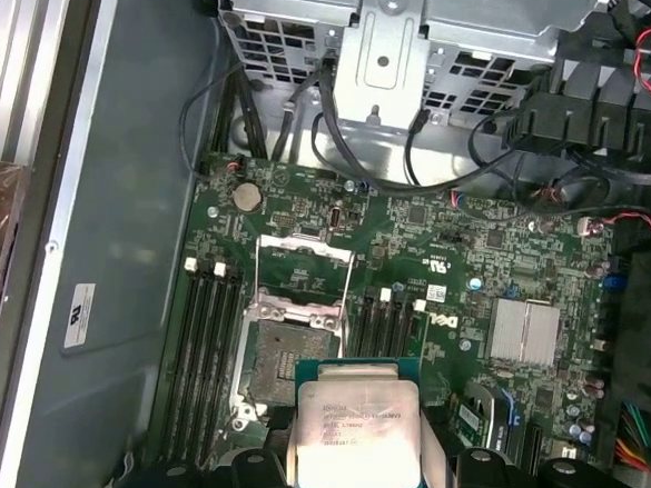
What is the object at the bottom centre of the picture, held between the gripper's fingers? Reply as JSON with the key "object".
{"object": "cpu"}
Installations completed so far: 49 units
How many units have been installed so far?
So far, 49 units have been installed.
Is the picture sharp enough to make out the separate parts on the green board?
Yes, the separate parts on the board can be made out, though fine print is soft.
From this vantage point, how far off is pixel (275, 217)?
Roughly 32.2 centimeters
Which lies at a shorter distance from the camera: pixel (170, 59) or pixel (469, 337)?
Pixel (170, 59)
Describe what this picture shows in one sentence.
A gripper holds a processor above a green Dell motherboard with an open socket, memory slots and black cables inside a metal computer case.
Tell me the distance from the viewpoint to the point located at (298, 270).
Roughly 31.8 centimeters
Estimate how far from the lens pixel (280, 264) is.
Roughly 31.9 centimeters
